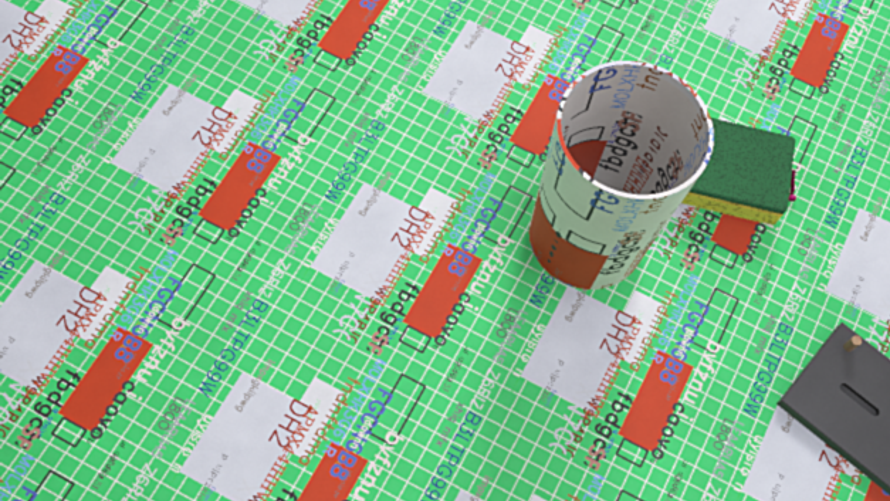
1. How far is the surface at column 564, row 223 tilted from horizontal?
88°
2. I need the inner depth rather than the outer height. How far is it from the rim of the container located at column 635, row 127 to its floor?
136 mm
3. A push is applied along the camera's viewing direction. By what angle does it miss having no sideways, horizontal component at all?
25°
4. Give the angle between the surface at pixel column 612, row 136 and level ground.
88°
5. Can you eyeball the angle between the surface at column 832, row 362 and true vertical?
90°
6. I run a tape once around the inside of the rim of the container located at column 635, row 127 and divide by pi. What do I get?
85 mm
